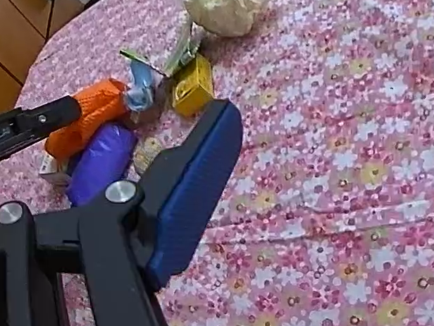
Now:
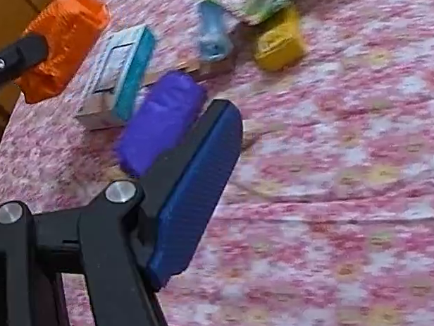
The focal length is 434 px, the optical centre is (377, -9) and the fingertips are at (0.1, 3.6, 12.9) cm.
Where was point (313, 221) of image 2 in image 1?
[213, 242]
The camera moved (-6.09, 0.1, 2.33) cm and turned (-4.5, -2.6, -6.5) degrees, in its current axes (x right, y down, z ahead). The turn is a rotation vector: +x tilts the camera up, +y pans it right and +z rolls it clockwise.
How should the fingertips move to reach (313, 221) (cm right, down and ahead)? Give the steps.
Same point in image 1: (213, 242)
Lens distortion: too large to triangulate
Estimated depth ≈ 17.7 cm
Right of the camera ≈ -3.0 cm
Down from the camera ≈ 10.5 cm
Offset = (right, down, depth) - fingertips = (-3.0, 10.5, 17.7) - (0.1, 3.6, 12.9) = (-3.1, 6.9, 4.8) cm
Is that point where the fingertips would close? no
